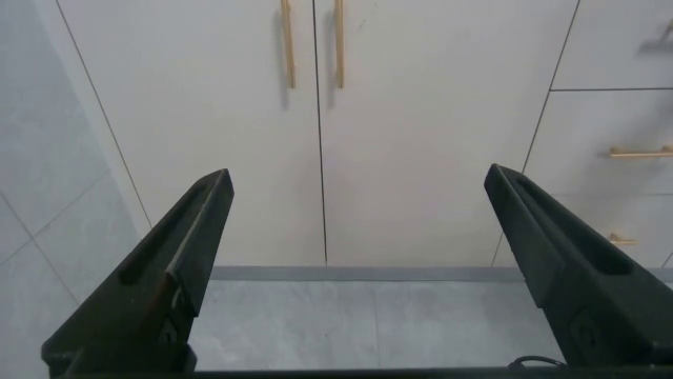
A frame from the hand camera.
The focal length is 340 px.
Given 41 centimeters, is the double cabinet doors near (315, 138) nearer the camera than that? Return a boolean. false
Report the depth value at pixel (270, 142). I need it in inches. 26.3 inches
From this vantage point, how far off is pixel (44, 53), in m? 0.545 meters
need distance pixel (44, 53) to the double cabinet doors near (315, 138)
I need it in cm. 46.1 centimeters
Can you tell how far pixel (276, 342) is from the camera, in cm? 85.7 centimeters
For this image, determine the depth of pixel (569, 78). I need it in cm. 59.2 centimeters
